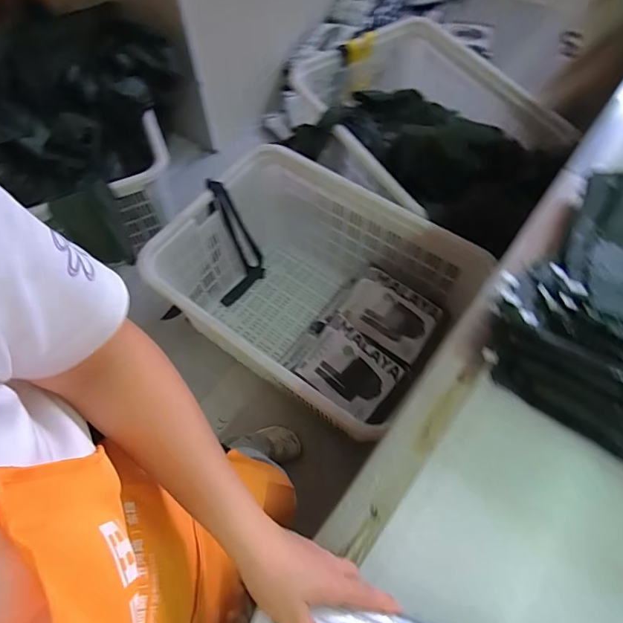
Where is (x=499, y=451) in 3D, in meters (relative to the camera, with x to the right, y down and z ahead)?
(0.209, 0.158, 0.480)

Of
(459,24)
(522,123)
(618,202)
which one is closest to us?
(618,202)

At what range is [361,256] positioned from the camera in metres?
1.379

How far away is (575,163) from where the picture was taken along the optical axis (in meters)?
0.703

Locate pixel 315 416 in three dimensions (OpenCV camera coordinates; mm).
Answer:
(8, 315, 1243)

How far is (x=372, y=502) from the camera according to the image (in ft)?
1.441

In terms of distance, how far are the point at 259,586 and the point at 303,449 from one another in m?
0.918

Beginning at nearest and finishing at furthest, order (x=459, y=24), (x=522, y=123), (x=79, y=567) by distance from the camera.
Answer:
1. (x=79, y=567)
2. (x=522, y=123)
3. (x=459, y=24)

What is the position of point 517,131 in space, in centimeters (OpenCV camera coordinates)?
(69.7, -61.1, 153.5)

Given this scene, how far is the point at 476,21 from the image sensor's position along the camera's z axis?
7.315 ft

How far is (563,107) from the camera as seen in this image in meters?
1.434

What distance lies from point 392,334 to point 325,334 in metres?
0.188

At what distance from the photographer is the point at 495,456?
47.9 centimetres

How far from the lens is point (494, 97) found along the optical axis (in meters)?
1.706

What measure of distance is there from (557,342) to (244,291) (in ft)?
3.787

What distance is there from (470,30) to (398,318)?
1588 mm

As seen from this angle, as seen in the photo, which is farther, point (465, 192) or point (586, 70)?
point (586, 70)

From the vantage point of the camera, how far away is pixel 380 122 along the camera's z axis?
1581 mm

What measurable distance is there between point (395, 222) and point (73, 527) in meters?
1.120

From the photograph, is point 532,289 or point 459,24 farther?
point 459,24

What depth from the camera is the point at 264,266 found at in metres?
1.562

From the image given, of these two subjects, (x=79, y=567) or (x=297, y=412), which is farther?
(x=297, y=412)

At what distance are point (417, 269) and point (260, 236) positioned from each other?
0.570 m
